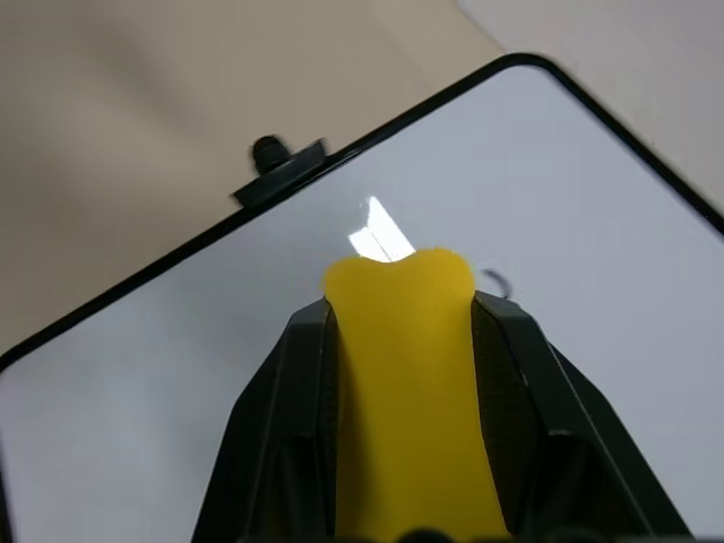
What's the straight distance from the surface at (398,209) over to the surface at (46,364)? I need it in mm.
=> 111 millimeters.
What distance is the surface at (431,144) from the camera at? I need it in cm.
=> 13.5 centimeters.
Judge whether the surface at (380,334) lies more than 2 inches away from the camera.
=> Yes.
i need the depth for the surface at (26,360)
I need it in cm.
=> 12.8 centimeters.
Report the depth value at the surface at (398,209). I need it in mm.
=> 130 millimeters.
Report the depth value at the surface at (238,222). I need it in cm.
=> 13.5 centimeters.
